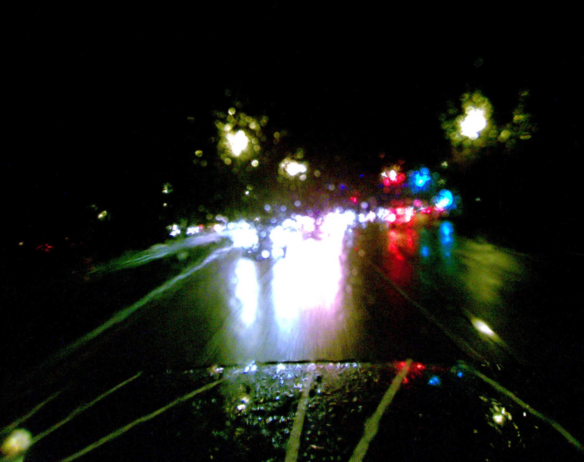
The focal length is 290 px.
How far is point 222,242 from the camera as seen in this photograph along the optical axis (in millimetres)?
18109

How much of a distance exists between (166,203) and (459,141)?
1837 inches

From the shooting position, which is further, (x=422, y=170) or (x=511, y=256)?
(x=422, y=170)

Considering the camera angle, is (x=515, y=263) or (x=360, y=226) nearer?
(x=515, y=263)

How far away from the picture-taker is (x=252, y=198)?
3113 inches

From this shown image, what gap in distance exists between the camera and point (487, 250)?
10027 mm

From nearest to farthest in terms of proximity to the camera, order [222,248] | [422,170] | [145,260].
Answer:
[145,260], [222,248], [422,170]

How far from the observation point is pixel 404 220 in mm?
23870

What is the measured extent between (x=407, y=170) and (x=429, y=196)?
4625 millimetres

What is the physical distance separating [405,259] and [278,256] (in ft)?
15.7

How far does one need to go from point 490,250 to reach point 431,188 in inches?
1185

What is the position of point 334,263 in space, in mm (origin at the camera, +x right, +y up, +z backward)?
(1368, -1045, -9122)

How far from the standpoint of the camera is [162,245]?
20.2m

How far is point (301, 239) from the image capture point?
18.5 m

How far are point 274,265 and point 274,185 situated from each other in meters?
69.3

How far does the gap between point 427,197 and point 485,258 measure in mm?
31762

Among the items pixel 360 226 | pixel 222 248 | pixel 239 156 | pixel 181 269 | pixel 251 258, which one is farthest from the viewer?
pixel 360 226

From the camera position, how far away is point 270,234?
1132 cm

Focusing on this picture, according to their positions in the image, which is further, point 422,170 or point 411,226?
point 422,170

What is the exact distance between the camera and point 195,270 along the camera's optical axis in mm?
9089

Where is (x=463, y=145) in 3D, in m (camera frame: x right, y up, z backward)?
(19.87, 9.90, -31.47)

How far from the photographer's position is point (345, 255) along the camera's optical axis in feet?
35.4

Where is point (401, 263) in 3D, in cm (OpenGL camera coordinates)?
(342, -101, -875)
